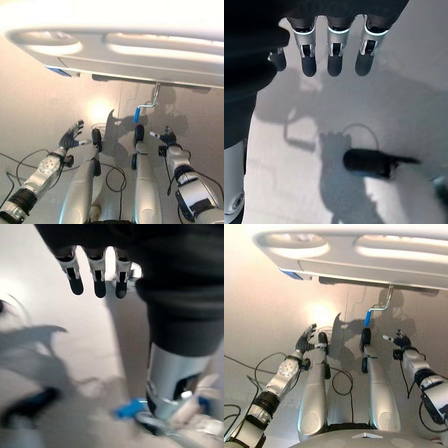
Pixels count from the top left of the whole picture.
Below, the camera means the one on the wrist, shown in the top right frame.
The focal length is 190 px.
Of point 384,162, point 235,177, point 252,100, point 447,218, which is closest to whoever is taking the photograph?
point 252,100

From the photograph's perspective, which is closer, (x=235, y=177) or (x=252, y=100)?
(x=252, y=100)

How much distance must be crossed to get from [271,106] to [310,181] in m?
0.238

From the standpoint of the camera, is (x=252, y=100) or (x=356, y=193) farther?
(x=356, y=193)

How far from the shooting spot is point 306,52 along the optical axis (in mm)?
181

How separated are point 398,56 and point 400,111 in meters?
0.152

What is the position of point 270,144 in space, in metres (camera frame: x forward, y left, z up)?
(0.517, 0.188, -0.095)

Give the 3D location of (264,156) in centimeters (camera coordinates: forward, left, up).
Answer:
(51.4, 20.5, -12.7)

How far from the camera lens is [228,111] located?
66mm

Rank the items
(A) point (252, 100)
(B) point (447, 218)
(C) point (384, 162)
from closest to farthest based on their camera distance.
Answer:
(A) point (252, 100)
(B) point (447, 218)
(C) point (384, 162)

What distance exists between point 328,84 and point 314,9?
44.5cm

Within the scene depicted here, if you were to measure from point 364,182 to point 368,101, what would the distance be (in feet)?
0.725

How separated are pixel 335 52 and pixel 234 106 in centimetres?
13.4

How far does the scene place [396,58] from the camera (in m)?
0.543

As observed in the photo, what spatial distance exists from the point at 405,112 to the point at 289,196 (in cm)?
38.7

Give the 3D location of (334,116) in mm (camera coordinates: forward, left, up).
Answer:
(527, 7, -11)

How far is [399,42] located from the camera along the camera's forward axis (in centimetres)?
54.7

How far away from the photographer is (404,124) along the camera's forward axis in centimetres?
52.5

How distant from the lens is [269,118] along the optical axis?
0.528 m

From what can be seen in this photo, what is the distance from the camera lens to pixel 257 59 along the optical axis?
58mm

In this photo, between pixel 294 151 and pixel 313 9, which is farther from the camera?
pixel 294 151

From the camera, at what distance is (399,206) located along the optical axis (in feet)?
1.653

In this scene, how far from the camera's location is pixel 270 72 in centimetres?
6.6
